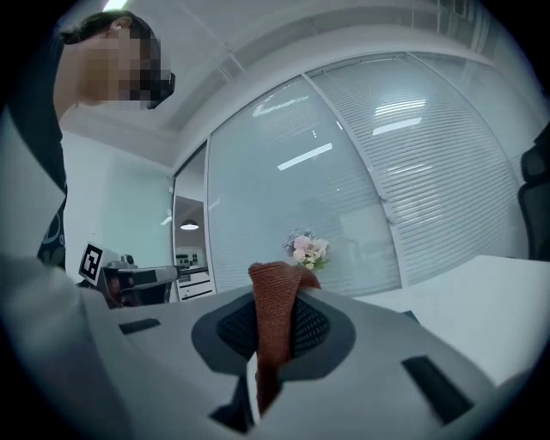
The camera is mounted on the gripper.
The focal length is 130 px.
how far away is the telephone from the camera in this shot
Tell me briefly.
I can't find the telephone in this picture.
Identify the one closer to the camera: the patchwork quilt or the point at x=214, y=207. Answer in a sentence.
I can't answer that: there isn't a patchwork quilt in the photo.
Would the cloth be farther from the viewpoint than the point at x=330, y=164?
No
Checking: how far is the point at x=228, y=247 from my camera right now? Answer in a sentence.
The range from the camera to the point at x=228, y=247 is 831 mm.
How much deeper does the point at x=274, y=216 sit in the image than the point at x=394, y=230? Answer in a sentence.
Taking the point at x=394, y=230 as the reference, the point at x=274, y=216 is farther away by 281 mm.
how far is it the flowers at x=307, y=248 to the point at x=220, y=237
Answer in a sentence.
The 3D distance between the flowers at x=307, y=248 and the point at x=220, y=237 comes to 685 mm.
